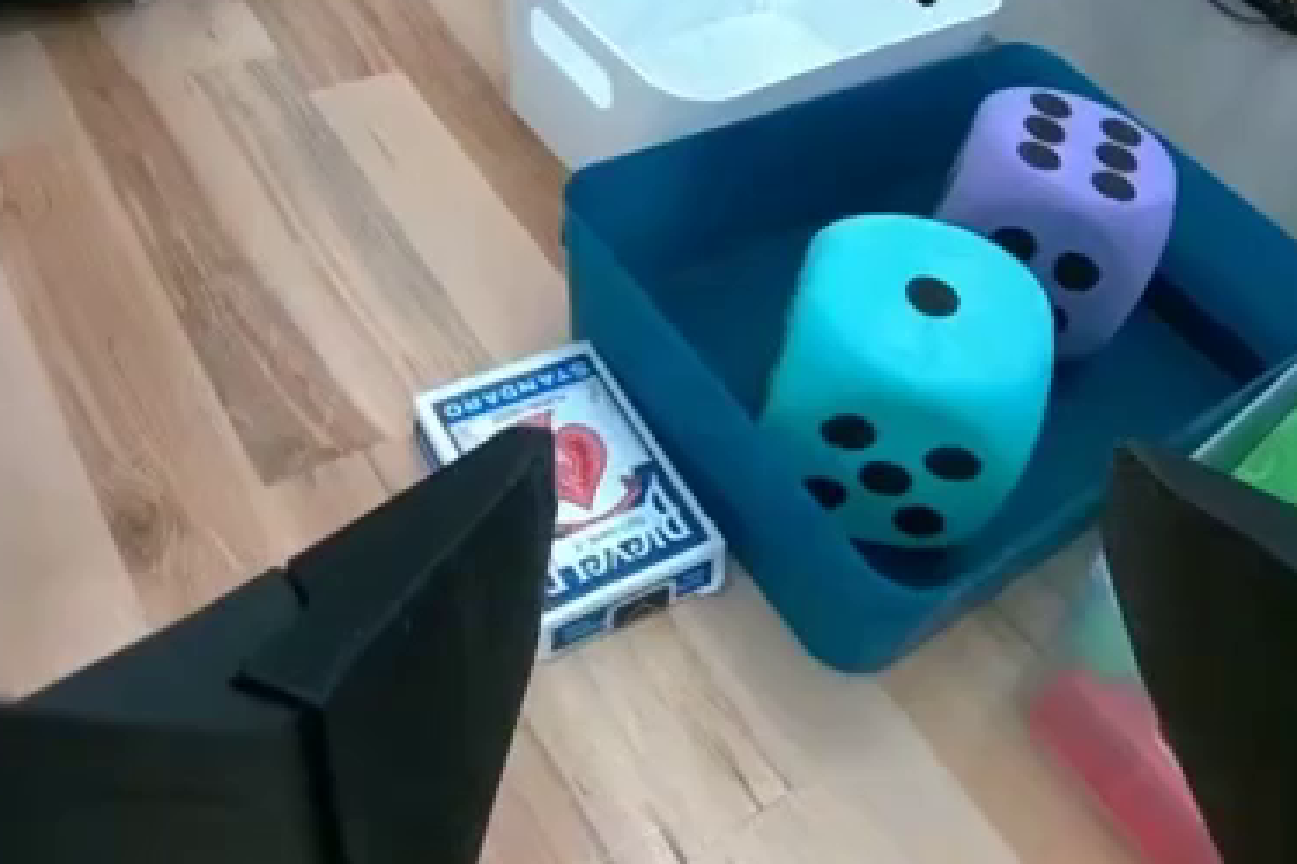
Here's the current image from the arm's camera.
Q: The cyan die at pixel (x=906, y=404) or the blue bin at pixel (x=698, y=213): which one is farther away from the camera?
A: blue bin
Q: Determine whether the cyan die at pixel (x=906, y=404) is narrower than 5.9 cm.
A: no
